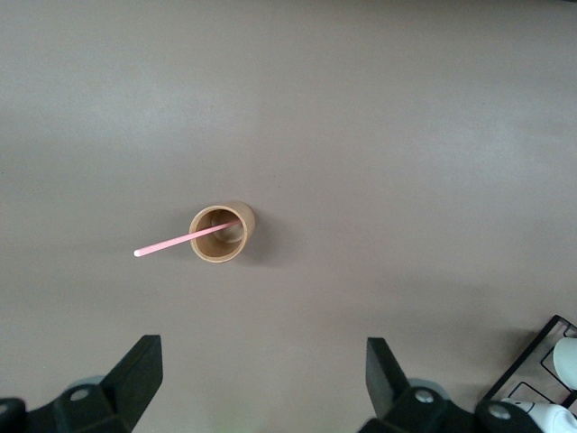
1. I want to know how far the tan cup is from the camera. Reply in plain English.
567 mm or so.
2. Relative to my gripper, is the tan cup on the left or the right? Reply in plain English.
Confirmed: left.
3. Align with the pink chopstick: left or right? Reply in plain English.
Left!
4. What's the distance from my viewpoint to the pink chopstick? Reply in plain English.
Its depth is about 418 mm.
